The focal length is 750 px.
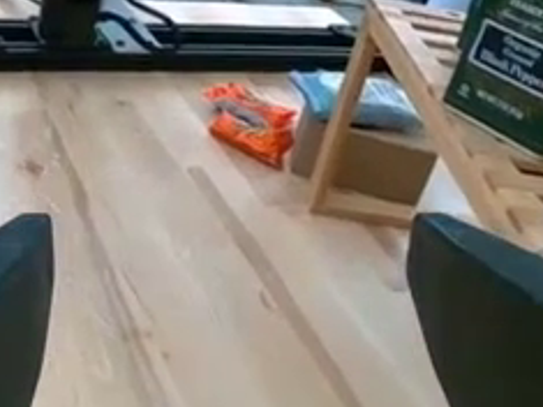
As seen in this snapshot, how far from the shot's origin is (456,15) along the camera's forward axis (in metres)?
0.511

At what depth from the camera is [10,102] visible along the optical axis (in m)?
0.598

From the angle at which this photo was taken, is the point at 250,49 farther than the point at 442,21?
Yes

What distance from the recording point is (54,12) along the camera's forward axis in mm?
647

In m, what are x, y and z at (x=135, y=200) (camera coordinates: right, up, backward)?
(-0.099, 0.003, -0.534)

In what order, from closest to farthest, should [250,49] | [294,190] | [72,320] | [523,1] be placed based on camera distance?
[523,1] < [72,320] < [294,190] < [250,49]

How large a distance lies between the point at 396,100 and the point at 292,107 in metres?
0.125

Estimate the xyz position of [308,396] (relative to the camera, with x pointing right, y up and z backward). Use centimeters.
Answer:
(1.8, -10.4, -42.9)

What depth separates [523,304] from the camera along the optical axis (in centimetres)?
8.4

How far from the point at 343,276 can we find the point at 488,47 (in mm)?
220

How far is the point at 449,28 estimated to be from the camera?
0.482m

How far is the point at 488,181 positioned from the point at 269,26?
0.569 m

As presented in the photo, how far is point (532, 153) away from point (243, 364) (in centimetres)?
19.2

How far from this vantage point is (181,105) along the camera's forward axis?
67.0cm

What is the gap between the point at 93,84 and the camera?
2.169ft

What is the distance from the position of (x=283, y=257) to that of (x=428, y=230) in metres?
0.420

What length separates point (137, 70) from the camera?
0.705m

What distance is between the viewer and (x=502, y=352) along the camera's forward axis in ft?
0.292

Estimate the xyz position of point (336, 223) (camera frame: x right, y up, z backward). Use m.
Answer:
(0.046, -0.013, -0.579)

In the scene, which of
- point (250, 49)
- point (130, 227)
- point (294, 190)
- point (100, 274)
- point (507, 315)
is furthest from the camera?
point (250, 49)

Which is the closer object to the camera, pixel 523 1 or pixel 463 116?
pixel 523 1

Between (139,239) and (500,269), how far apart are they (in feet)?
1.395

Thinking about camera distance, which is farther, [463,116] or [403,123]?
[403,123]
